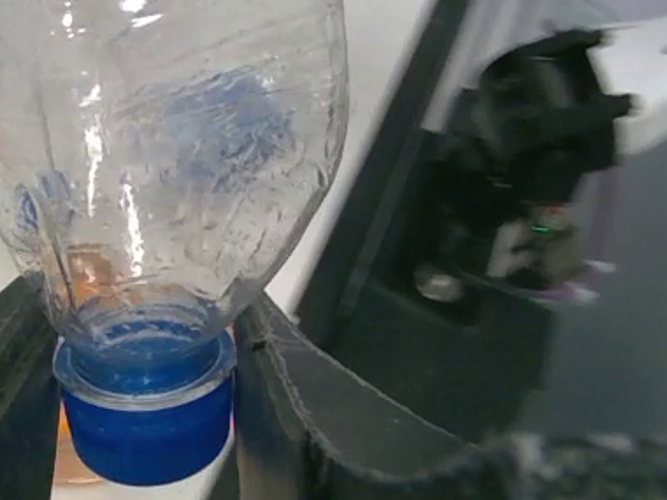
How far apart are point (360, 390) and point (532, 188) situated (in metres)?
0.413

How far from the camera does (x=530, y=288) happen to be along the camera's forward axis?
22.94 inches

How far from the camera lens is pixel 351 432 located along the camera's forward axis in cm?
7.9

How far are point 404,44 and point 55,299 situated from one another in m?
0.579

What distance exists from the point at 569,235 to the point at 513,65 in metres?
0.184

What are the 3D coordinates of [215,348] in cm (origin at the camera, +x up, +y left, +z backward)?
(-1.4, 1.7, -10.6)

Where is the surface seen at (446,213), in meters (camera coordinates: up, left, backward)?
(0.027, -0.077, -0.567)

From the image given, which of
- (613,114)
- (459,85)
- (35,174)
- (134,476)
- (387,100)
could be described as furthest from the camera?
(459,85)

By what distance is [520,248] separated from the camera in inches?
23.25

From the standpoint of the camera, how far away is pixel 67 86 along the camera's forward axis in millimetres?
81

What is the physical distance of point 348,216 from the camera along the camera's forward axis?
545 mm

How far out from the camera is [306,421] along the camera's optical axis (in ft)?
0.265

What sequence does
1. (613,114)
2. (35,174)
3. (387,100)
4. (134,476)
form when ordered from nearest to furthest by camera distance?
(35,174) → (134,476) → (613,114) → (387,100)

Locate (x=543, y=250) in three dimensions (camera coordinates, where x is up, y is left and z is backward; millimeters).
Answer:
(1, -149, -602)

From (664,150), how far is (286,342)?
2.240 ft

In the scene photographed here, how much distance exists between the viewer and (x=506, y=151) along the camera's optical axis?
476 millimetres

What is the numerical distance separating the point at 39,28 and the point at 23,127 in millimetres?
12

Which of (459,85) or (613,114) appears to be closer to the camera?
(613,114)

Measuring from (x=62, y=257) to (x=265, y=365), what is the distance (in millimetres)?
30

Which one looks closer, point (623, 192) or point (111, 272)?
point (111, 272)

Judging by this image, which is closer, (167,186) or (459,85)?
(167,186)

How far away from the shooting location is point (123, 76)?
8.1 cm

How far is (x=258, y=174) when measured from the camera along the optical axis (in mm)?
94
